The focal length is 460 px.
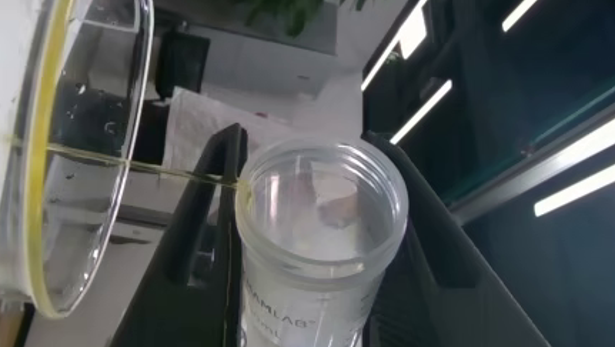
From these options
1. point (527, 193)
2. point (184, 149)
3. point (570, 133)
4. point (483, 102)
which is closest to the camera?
point (184, 149)

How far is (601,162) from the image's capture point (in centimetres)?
287.4

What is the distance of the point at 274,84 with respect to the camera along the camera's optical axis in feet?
12.586

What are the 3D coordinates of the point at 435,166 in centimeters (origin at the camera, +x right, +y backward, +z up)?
(125.9, -471.7, 7.2)

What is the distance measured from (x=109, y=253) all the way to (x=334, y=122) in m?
2.162

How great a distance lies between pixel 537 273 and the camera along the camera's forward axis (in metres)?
3.547

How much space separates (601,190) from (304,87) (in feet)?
7.153

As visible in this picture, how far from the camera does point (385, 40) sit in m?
4.068

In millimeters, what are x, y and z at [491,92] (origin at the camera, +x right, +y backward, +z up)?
(1559, -4083, 695)

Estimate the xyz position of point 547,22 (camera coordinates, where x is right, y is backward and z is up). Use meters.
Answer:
(1.842, -3.715, 1.170)

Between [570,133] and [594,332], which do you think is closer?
[570,133]

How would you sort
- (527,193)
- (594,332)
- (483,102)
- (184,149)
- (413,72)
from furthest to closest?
(413,72) → (483,102) → (527,193) → (594,332) → (184,149)

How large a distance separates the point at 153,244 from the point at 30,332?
0.906 metres

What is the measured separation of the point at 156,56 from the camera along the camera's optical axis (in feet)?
9.676

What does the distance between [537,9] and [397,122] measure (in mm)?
1740

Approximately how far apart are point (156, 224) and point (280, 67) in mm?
2048

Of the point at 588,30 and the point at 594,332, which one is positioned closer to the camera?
the point at 594,332

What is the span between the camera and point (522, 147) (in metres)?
3.387

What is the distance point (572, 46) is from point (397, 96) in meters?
1.956

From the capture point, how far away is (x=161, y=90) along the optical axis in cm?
292.9

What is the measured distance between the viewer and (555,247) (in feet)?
11.231

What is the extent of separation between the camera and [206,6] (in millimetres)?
3152
